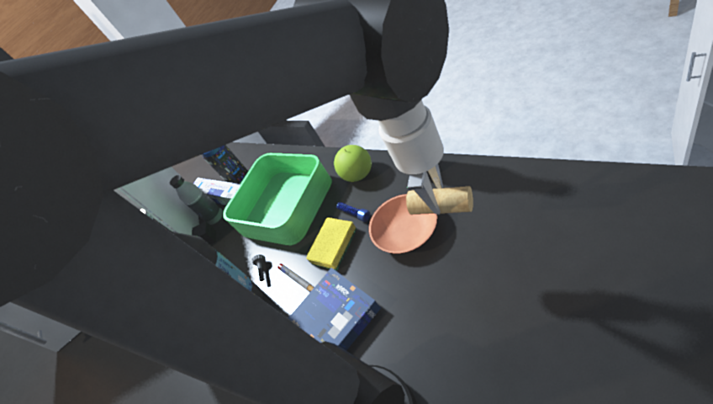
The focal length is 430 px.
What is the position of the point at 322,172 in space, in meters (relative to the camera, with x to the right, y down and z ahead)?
(-0.076, -0.065, 0.961)

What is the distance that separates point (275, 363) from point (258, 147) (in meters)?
0.89

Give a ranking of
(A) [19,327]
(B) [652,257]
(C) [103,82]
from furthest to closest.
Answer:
(A) [19,327], (B) [652,257], (C) [103,82]

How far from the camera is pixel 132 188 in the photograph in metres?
0.88

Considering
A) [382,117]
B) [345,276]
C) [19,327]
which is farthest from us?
[19,327]

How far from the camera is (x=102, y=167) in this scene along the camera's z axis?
0.24 meters

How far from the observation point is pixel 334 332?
72.5 centimetres

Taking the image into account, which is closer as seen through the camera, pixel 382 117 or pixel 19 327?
pixel 382 117

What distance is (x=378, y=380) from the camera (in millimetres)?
530

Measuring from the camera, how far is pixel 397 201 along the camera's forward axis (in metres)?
0.85

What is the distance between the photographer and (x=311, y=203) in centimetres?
93.6

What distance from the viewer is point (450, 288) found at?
724 millimetres

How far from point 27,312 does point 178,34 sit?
94.4cm

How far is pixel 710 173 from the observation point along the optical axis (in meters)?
0.67

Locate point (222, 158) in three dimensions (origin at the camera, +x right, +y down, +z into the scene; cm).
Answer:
(-32.4, -10.5, 104.3)

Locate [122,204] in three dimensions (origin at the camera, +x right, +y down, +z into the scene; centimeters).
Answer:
(-14.6, 0.1, 26.9)

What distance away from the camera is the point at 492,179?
0.82m

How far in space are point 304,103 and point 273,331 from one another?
19.8cm

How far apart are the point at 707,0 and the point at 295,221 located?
4.398 ft

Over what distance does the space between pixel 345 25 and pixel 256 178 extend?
2.413 ft

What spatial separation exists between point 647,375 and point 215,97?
607 mm

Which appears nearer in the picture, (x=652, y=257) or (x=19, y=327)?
(x=652, y=257)
